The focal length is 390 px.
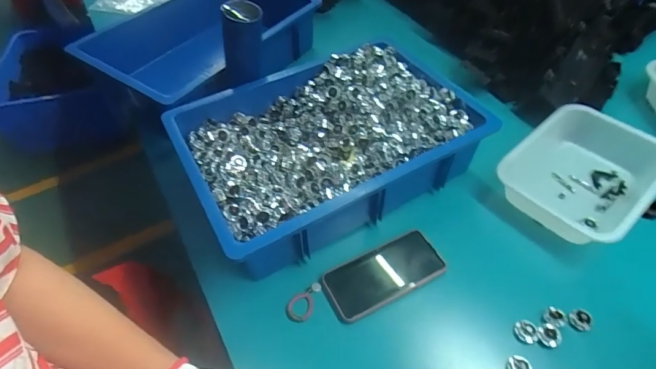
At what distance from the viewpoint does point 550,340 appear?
1.634 ft

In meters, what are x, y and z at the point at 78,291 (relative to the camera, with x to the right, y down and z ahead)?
(-0.215, 0.092, 0.333)

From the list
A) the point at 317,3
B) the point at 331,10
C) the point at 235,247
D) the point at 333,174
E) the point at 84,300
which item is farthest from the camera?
the point at 331,10

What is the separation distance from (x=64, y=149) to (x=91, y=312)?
1.86 meters

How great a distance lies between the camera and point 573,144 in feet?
2.44

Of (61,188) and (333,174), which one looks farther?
(61,188)

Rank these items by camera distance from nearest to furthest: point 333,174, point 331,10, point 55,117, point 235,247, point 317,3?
point 235,247 < point 333,174 < point 317,3 < point 331,10 < point 55,117

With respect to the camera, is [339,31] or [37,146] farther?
[37,146]

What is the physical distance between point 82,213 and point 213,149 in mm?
1550

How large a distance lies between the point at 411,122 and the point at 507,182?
18.8 cm

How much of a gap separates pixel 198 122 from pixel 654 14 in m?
1.33

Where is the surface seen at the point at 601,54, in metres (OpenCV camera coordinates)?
(0.568, -0.269, 0.802)

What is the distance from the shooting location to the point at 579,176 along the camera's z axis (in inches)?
28.14

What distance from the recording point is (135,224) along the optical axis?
1.86 meters

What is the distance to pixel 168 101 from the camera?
66.9cm

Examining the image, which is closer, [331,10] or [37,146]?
[331,10]

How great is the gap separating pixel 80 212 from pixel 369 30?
1575 mm

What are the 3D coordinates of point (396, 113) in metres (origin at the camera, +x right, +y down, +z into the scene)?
(0.120, -0.123, 0.673)

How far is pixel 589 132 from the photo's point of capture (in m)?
0.73

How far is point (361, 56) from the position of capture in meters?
0.77

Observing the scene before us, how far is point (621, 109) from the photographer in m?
0.94

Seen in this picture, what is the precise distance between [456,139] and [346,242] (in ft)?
0.78

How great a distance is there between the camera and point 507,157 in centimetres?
66.0
